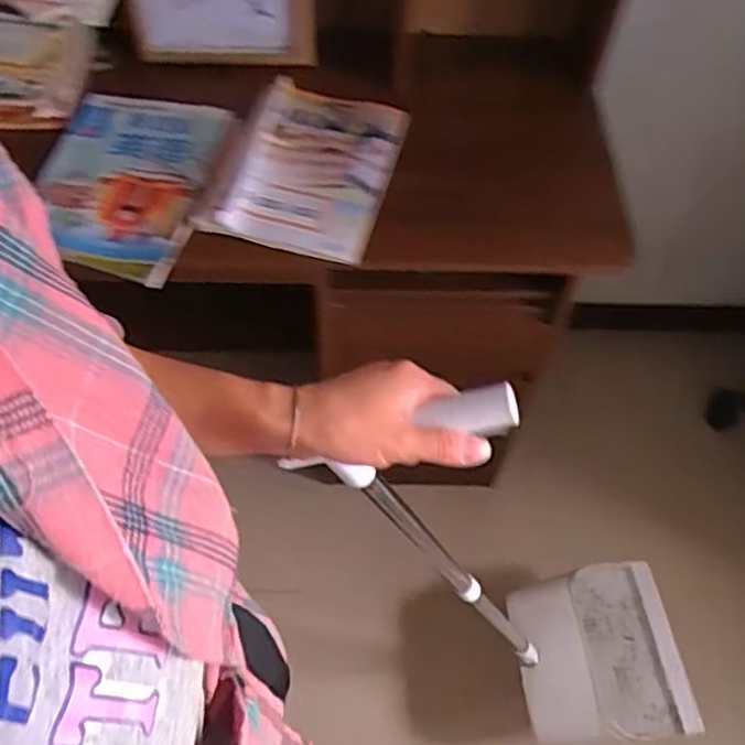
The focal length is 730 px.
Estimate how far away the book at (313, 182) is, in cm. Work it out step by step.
Opposite edges: (230, 150), (386, 194)
Real size ≈ 19.6 cm
Apparent size = √((386 − 230)² + (194 − 150)²) = 162 px
Depth = focal length × real size ÷ apparent size = 730 × 19.6 ÷ 162 = 88.3 cm
